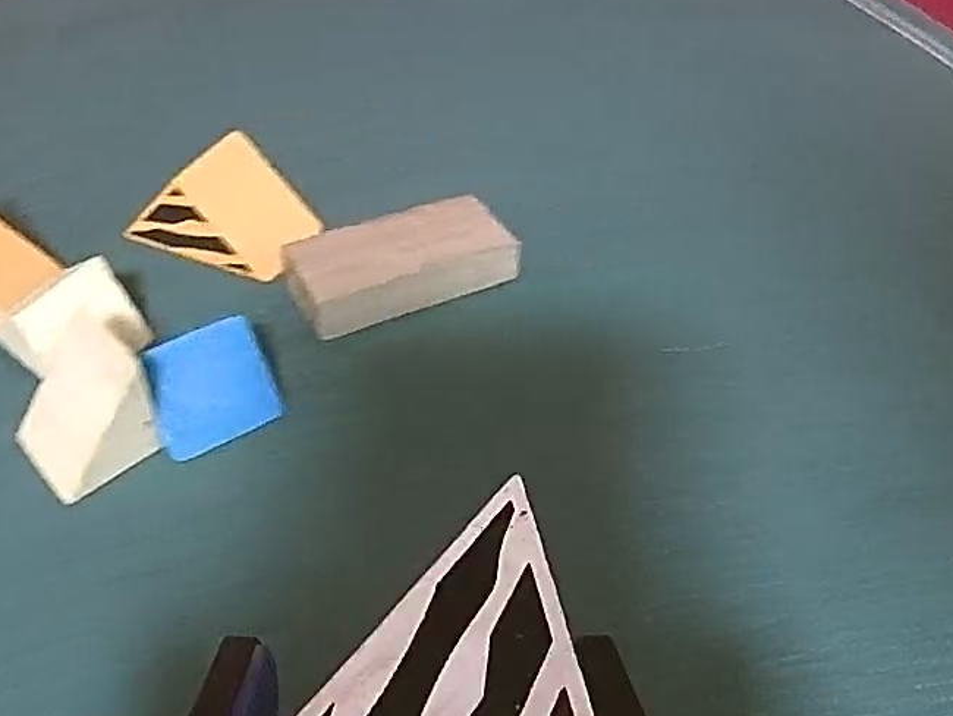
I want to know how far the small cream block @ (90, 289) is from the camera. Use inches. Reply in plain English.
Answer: The small cream block @ (90, 289) sits 8.8 inches from the camera.
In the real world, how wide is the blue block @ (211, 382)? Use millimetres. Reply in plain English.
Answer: The real width of the blue block @ (211, 382) is roughly 29 millimetres.
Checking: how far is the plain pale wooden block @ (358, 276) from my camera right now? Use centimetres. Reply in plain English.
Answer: Measured from the camera, the plain pale wooden block @ (358, 276) is 23.4 centimetres away.
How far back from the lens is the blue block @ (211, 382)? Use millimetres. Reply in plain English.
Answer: From the lens, the blue block @ (211, 382) is about 210 millimetres away.
